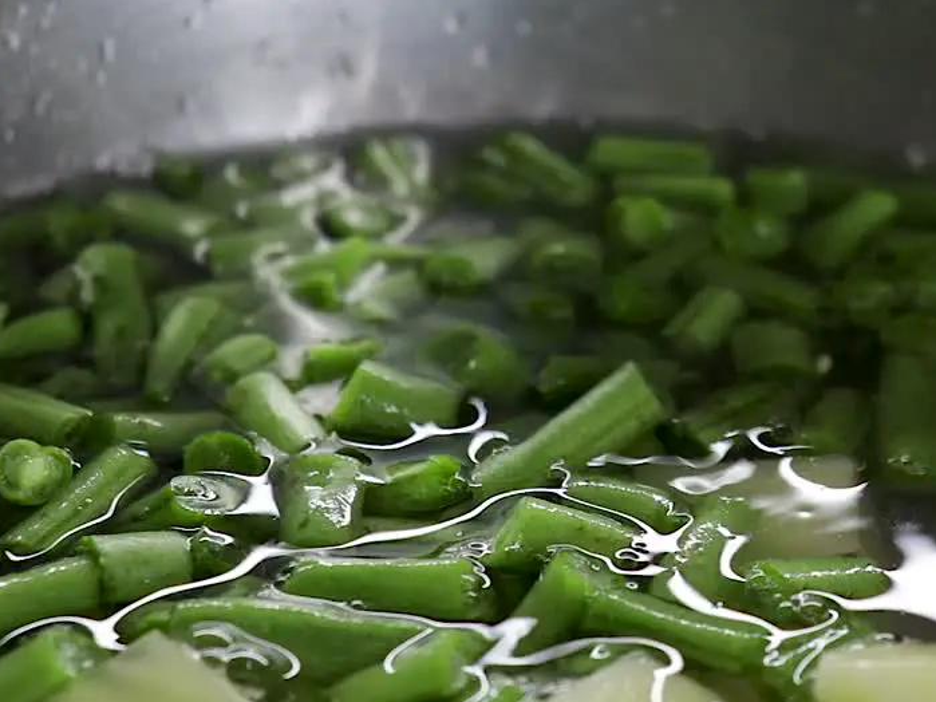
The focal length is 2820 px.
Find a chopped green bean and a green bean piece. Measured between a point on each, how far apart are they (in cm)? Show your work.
Chopped green bean: at (401, 584), depth ~ 34.7 cm
Green bean piece: at (289, 631), depth ~ 34.1 cm
Gap in the image plane ~ 1.4 cm
Depth gap = 34.7 - 34.1 = 0.6 cm
Total distance = sqrt(gap in the image plane**2 + depth gap**2) = sqrt(1.4**2 + 0.6**2) = 1.5 cm
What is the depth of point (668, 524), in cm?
36.3
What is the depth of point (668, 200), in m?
0.441
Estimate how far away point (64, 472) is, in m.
0.366
